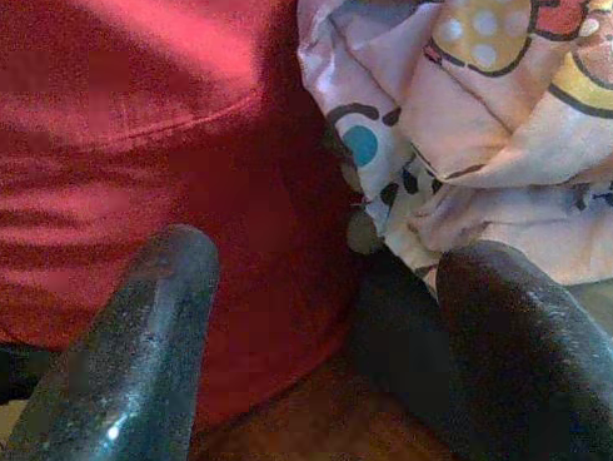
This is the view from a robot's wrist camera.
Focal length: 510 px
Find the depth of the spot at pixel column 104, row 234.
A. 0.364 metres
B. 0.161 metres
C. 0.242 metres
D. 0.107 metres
C. 0.242 metres
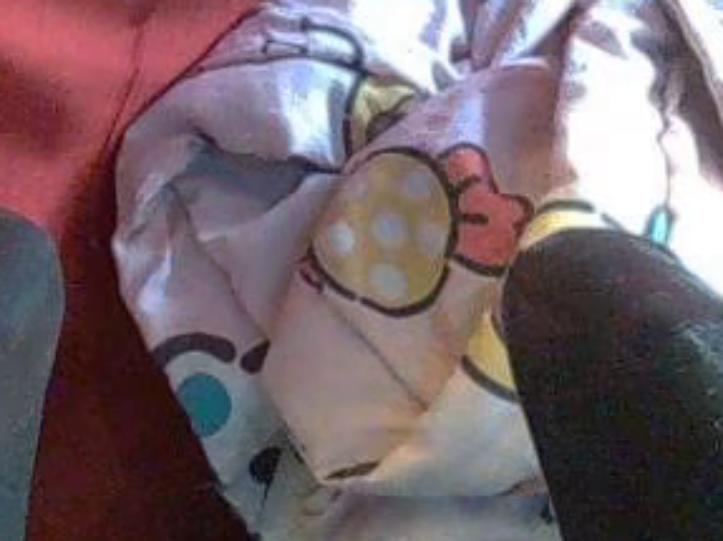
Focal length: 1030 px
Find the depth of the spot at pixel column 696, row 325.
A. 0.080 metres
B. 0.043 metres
A. 0.080 metres
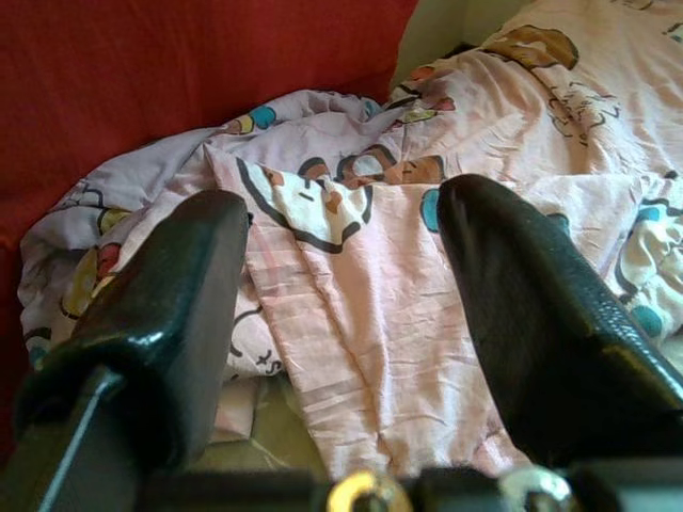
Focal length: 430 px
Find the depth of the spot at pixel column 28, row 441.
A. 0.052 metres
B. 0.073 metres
A. 0.052 metres
